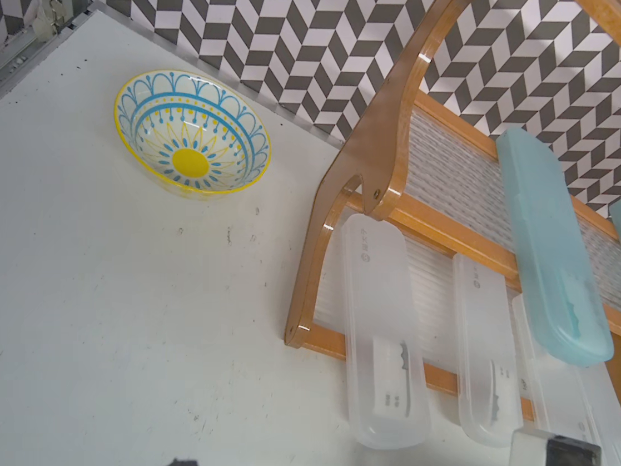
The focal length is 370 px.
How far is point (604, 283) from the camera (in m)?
0.37
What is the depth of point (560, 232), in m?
0.32
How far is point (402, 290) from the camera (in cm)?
42.5
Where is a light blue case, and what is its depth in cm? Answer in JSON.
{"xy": [566, 312], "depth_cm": 26.6}
